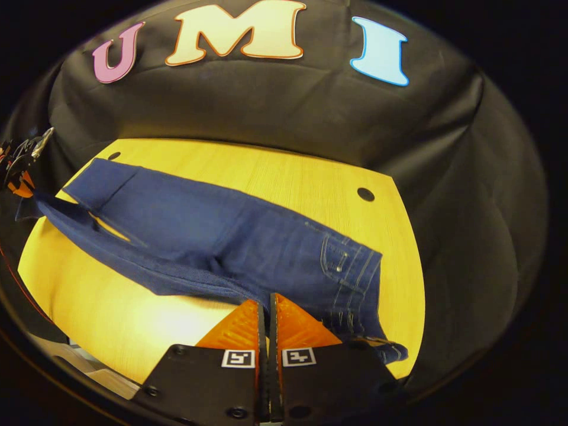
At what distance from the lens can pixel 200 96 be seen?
40.2cm

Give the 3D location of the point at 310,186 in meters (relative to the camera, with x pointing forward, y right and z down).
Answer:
(0.487, 0.069, -0.079)

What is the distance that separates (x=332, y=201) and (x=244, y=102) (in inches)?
14.94

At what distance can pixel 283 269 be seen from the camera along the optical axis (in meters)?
0.303

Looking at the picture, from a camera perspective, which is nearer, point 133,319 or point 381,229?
point 133,319

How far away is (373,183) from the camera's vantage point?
0.550m

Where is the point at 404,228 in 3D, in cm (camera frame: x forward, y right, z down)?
(44.4, 33.4, 4.5)

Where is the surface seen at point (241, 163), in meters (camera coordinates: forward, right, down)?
(0.507, -0.118, -0.158)

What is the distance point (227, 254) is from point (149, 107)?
0.584 m

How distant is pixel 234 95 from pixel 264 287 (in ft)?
1.710

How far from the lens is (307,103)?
1.386 feet

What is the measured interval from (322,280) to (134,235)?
368mm

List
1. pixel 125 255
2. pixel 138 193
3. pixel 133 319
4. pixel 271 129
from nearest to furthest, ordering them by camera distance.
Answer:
pixel 133 319
pixel 125 255
pixel 138 193
pixel 271 129

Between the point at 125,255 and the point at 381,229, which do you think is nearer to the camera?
the point at 125,255

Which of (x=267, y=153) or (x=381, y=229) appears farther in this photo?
(x=267, y=153)

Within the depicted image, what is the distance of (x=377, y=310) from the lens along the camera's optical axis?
278mm

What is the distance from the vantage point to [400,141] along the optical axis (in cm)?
49.0

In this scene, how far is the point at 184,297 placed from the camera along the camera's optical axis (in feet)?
0.793

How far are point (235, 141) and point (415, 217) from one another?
0.818 metres

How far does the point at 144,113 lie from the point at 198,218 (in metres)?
0.498

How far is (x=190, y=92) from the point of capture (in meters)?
0.387

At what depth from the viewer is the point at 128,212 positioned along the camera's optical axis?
320 millimetres

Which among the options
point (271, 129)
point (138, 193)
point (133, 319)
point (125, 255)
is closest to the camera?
point (133, 319)
